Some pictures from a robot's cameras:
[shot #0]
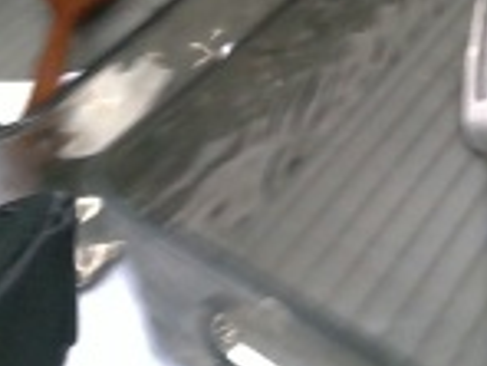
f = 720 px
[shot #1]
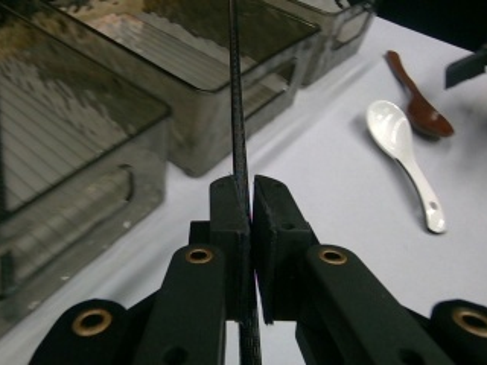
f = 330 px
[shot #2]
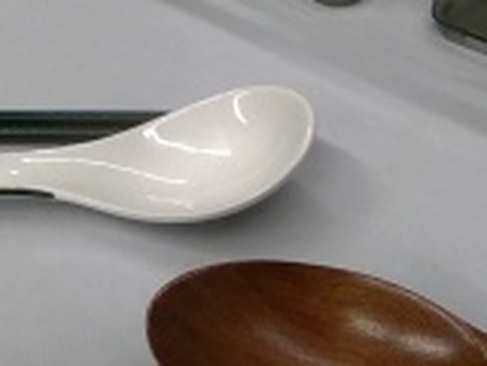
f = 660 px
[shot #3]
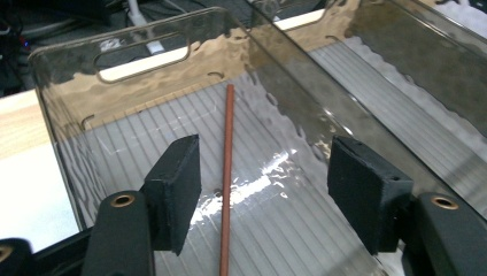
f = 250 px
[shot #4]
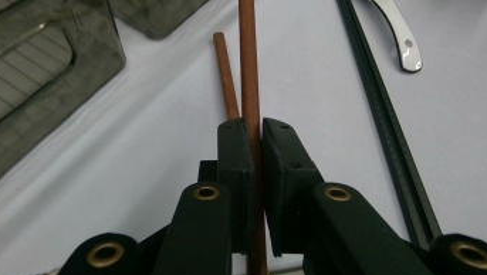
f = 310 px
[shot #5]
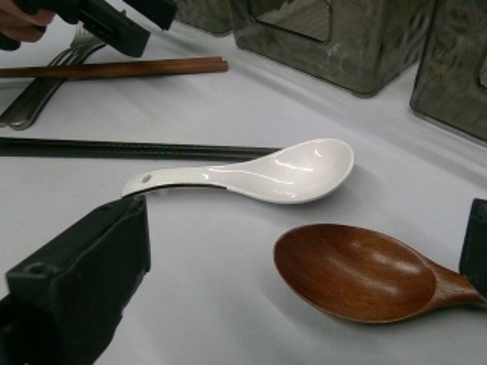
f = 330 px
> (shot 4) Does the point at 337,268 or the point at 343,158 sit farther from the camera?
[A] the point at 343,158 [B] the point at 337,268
A
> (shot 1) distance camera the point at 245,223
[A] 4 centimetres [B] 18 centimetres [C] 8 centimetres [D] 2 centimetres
C
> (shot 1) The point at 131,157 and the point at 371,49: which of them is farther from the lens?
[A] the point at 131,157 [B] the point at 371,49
B
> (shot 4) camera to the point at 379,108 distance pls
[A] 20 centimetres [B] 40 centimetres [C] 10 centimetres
A
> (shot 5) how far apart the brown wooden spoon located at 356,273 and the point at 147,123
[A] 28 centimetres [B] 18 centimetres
B
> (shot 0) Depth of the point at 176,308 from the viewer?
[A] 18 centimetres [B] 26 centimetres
A
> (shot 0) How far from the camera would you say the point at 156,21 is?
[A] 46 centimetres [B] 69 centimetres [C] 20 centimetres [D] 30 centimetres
C
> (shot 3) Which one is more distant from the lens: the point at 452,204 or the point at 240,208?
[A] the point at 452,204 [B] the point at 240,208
B
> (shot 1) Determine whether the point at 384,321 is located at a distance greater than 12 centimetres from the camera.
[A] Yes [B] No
B
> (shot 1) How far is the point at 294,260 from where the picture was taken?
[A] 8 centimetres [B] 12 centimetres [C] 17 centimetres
A
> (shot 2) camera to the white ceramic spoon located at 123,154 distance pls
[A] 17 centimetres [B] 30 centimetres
A
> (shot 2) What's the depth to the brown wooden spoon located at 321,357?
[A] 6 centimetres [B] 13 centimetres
B
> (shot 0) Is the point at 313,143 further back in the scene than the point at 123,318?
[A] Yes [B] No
A
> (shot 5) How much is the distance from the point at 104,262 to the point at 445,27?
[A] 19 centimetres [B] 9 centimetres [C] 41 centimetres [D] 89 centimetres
A
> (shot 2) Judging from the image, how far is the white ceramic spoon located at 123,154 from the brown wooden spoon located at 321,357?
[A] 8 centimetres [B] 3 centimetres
A
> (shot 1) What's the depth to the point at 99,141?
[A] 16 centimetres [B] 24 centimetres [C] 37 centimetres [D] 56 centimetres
B
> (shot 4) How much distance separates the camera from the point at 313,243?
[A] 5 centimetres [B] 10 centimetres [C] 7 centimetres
C
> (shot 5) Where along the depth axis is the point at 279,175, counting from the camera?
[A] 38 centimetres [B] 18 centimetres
B
